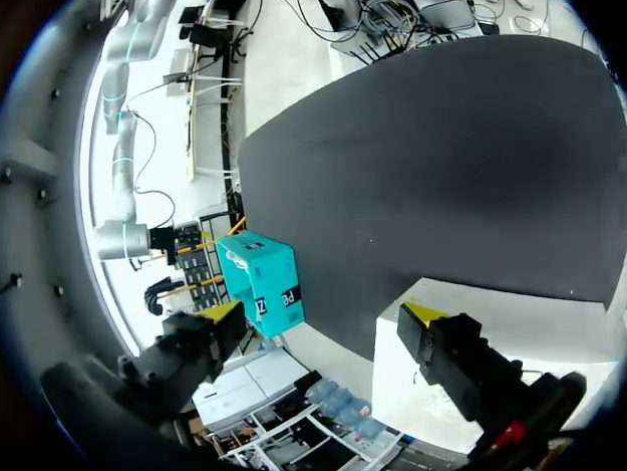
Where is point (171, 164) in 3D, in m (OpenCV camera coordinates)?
(-2.122, -1.038, 2.484)

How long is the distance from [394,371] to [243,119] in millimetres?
3018

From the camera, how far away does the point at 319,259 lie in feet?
1.83

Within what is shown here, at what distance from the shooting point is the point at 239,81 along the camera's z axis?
2.36 m

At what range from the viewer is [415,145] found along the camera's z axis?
284 millimetres

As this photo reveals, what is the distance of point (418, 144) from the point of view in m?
0.28

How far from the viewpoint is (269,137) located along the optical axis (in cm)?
61.5

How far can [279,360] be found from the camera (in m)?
3.00

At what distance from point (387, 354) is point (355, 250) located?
0.749 ft

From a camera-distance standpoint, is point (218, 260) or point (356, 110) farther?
point (218, 260)

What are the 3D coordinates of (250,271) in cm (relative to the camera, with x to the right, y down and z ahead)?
(-17.5, 10.0, 56.2)

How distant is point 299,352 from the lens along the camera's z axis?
2821mm

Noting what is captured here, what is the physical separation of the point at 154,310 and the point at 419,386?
2.79 meters

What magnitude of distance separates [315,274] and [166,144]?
125.16 inches

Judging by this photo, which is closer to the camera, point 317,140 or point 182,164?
point 317,140

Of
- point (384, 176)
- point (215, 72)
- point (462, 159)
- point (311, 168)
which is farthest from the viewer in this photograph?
point (215, 72)

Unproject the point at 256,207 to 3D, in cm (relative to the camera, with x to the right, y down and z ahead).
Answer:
(-22.4, -10.9, 80.4)

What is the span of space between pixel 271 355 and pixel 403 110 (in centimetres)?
371.2

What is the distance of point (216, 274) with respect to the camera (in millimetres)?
3027

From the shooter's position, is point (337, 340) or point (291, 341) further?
point (291, 341)

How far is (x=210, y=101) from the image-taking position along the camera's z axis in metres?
2.64

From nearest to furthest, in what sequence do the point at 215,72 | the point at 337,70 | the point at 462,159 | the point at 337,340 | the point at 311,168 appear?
the point at 462,159, the point at 311,168, the point at 337,340, the point at 337,70, the point at 215,72

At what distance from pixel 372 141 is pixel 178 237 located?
1.841 ft
